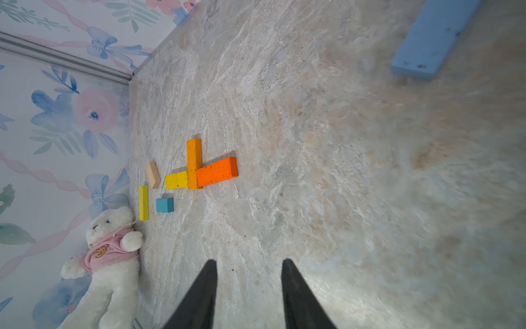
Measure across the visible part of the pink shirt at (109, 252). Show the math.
Physical span ≈ 7.4 cm
Opposite edges: (104, 236), (113, 263)
Apparent span = √((113 − 104)² + (263 − 236)²) = 28 px
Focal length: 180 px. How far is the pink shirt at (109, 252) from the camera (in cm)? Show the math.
Distance = focal length × physical span ÷ apparent span = 180 × 7.4 ÷ 28 = 47.6 cm
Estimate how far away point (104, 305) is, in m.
0.465
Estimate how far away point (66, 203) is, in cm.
55.0
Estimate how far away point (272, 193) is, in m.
0.243
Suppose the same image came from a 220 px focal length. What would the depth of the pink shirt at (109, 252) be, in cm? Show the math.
Distance = focal length × physical span ÷ apparent span = 220 × 7.4 ÷ 28 = 58.1 cm
